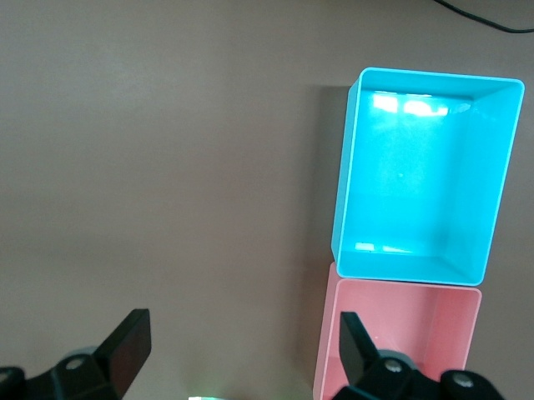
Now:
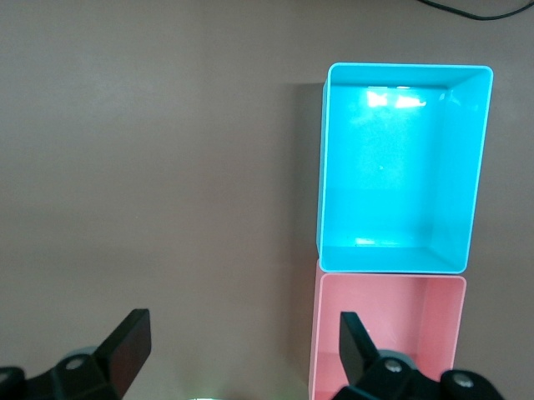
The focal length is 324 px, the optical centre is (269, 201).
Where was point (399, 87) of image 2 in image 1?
[425, 95]
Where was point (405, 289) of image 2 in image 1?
[418, 298]
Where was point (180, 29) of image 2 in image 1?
[208, 23]
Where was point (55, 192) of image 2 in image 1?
[69, 181]
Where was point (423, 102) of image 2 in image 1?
[447, 112]
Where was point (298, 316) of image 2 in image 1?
[307, 319]
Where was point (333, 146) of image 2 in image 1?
[354, 150]
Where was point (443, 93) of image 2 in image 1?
[468, 104]
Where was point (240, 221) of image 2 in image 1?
[256, 220]
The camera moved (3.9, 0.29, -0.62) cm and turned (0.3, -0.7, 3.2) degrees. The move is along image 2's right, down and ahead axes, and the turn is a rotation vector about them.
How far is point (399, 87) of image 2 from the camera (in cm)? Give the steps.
In image 1: (425, 95)
Lens distortion: small
With the camera's turn undone = (425, 95) rotated by (-0.3, 0.7, -3.2) degrees = (423, 88)
Shift in x = 423 - 399 = 24 px
Pixels from centre = 423 - 269 = 154 px
Depth = (focal length · move right - pixels from centre · move ahead) / shift = (324 · 3.9 - 154 · (-0.62)) / 24 = (1263.6 - (-95.48)) / 24 = 1359.08 / 24 = 56.6 cm
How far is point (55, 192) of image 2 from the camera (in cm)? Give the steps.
In image 1: (69, 181)
Lens distortion: small
With the camera's turn undone = (69, 181) rotated by (-0.3, 0.7, -3.2) degrees = (74, 194)
Shift in x = 74 - 55 = 19 px
Pixels from centre = 74 - 269 = -195 px
Depth = (focal length · move right - pixels from centre · move ahead) / shift = (324 · 3.9 - (-195) · (-0.62)) / 19 = (1263.6 - 120.9) / 19 = 1142.7 / 19 = 60.1 cm
